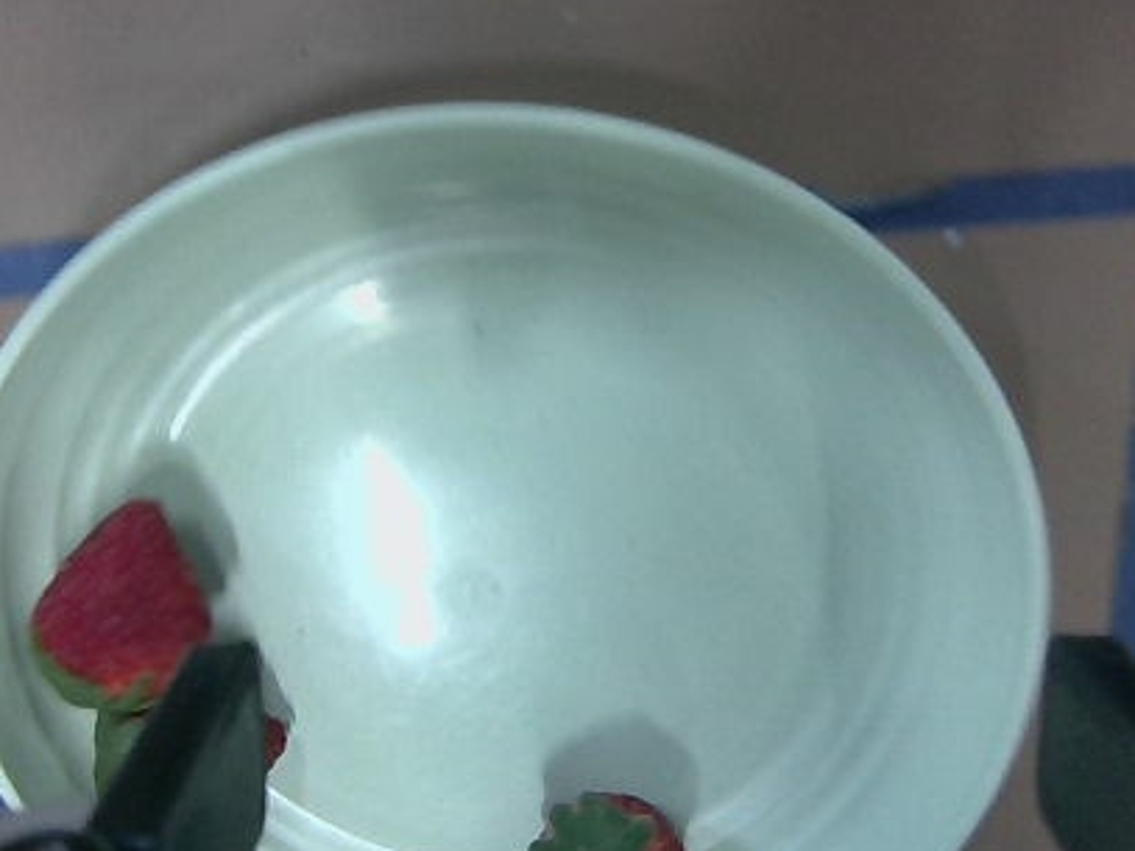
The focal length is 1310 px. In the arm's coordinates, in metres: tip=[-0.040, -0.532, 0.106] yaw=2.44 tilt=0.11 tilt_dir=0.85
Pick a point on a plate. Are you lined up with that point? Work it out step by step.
Plate: pixel (559, 433)
Where the gripper would land: (628, 441)
Offset right in the picture ≈ -0.013 m
Offset up in the picture ≈ 0.001 m
Picture right, in the arm's axes = (cos(yaw), sin(yaw)) = (cos(2.44), sin(2.44)) = (-0.764, 0.645)
Picture up, in the arm's axes = (-sin(yaw), cos(yaw)) = (-0.645, -0.764)
Move = offset right * picture right + offset up * picture up = -0.013 * (-0.764, 0.645) + 0.001 * (-0.645, -0.764) = (0.009, -0.009) m
New position = tip + move = (-0.040, -0.532) + (0.009, -0.009) = (-0.031, -0.541) m
Length of the move = sqrt(0.009^2 + (-0.009)^2) = 0.013 m
Lined up (within 0.02 m)? 0.013 < 0.02, so yes
